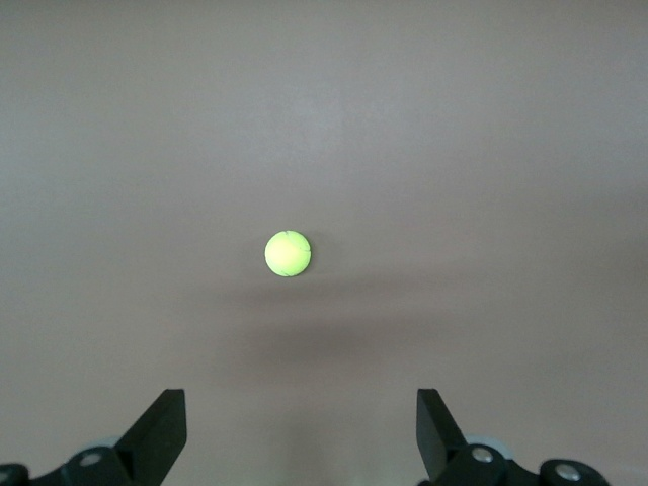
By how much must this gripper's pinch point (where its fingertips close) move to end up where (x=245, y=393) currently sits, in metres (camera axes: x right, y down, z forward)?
(-0.122, 0.174, 0.470)

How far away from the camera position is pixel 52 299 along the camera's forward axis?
2.019ft

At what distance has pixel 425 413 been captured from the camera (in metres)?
0.136

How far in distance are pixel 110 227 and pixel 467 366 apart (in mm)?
596

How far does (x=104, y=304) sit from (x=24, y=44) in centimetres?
39.3

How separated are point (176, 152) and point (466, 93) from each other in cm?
43.0

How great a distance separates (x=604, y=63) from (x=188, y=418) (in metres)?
0.829

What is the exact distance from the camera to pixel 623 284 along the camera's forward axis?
598mm

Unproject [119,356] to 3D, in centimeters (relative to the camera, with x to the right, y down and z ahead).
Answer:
(-33.4, 17.7, 62.8)

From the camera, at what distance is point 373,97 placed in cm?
56.3

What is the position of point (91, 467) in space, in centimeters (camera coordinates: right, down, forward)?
(-6.1, 5.7, 10.0)

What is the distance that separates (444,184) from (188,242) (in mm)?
395

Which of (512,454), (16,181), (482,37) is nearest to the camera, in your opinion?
(482,37)

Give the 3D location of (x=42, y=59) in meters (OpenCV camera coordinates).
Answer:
(-0.410, -0.271, 0.560)

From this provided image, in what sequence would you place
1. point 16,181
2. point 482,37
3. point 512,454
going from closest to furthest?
1. point 482,37
2. point 16,181
3. point 512,454

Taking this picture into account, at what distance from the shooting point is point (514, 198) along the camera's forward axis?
22.89 inches

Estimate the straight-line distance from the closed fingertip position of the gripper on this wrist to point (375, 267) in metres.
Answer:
0.446

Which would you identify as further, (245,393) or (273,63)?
(245,393)

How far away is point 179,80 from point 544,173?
1.802 ft

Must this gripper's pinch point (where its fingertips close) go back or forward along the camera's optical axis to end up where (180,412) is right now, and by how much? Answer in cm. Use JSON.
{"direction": "back", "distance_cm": 1.9}

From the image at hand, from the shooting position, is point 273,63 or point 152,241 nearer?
point 273,63

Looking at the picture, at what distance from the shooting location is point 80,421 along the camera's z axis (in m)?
0.647

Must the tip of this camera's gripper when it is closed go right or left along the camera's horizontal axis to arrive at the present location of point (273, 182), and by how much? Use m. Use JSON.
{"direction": "left", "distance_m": 0.069}

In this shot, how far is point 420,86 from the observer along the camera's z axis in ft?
1.834

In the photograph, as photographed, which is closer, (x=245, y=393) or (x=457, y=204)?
(x=457, y=204)

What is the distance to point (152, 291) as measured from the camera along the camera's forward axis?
61.1cm

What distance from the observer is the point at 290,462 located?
65.2 cm
